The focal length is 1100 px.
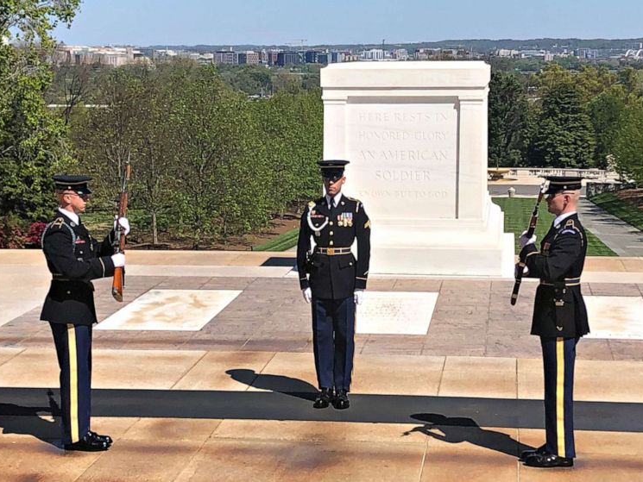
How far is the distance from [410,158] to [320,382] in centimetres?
550

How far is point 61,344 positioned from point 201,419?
1165 millimetres

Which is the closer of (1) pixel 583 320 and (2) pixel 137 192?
(1) pixel 583 320

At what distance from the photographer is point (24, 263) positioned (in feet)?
45.5

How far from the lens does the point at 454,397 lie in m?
7.64

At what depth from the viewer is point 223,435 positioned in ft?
22.7

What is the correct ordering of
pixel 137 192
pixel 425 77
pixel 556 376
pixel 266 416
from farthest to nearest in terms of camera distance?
pixel 137 192
pixel 425 77
pixel 266 416
pixel 556 376

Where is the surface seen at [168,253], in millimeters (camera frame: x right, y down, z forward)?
(-2019, 160, 14555)

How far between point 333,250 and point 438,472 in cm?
187

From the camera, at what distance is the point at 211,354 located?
9.03 m

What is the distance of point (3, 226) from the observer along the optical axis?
2969 cm

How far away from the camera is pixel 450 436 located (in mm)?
6806

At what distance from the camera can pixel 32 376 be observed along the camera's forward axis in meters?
8.42

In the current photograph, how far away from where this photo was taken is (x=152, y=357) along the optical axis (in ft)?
29.4

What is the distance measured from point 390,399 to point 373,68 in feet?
18.9

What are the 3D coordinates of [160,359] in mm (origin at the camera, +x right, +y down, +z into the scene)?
(-1296, 955, 8894)

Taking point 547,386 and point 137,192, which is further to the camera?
point 137,192

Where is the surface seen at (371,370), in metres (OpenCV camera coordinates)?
(0.38, 0.99, 8.41)

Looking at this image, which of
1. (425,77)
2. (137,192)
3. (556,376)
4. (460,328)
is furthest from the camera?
(137,192)

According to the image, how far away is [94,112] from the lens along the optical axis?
4898 centimetres

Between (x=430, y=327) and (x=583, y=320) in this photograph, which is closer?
(x=583, y=320)

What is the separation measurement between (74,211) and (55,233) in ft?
0.75

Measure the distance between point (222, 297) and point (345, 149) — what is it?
2.39 metres
